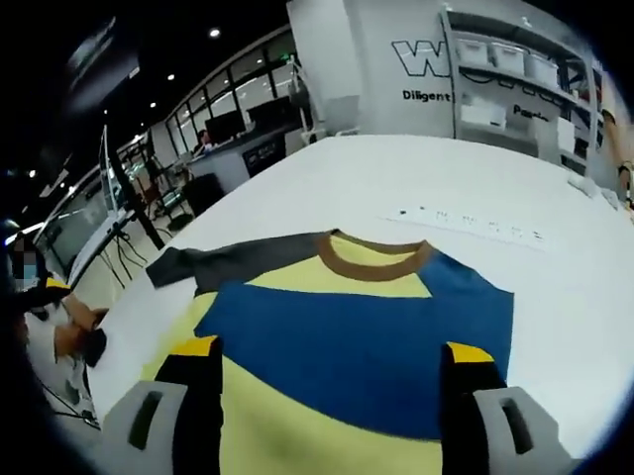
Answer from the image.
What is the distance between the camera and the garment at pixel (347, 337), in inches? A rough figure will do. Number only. 7
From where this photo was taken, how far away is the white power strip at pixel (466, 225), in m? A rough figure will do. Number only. 0.25
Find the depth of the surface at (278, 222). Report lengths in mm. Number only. 347
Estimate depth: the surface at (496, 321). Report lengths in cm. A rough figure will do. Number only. 14
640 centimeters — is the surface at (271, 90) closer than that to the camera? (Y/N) Y
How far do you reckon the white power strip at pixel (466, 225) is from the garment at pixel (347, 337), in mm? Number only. 224
